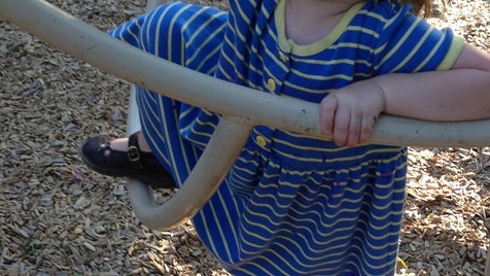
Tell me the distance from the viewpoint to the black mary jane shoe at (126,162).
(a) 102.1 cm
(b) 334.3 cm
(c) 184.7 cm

(c)

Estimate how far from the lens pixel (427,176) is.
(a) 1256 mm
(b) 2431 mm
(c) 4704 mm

(b)

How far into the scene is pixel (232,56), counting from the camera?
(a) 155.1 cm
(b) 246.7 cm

(a)

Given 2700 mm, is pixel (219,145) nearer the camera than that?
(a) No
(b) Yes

(b)

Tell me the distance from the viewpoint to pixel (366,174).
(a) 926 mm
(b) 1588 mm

(b)

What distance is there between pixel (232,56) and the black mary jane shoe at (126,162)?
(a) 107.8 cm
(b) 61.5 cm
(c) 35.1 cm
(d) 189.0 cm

(c)

